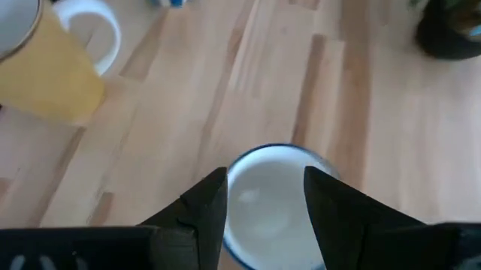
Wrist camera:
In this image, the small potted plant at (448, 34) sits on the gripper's right.
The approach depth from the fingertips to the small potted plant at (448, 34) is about 20.8 cm.
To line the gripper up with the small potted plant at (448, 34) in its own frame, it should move 22.5 cm right and 6.8 cm up.
